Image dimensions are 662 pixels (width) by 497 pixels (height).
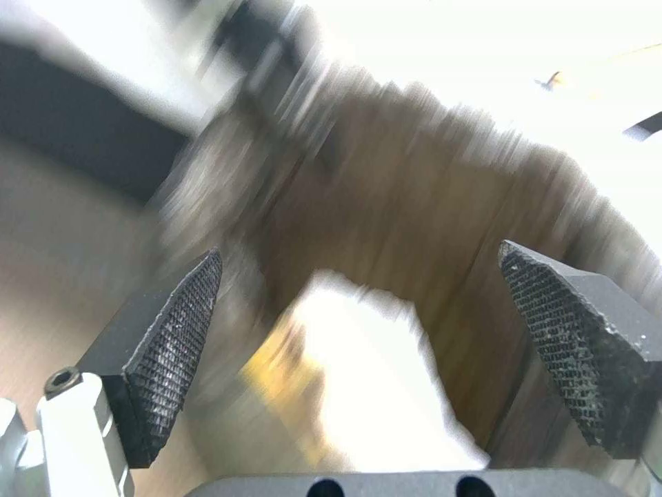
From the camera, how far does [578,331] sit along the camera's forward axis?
84mm

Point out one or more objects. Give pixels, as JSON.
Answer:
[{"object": "white paper", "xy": [376, 387]}]

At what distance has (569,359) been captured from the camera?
0.289 feet
